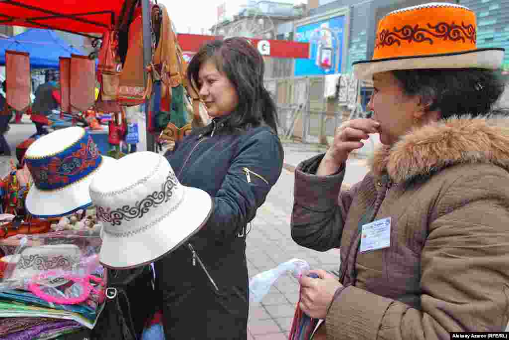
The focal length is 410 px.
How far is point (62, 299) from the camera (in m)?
1.38
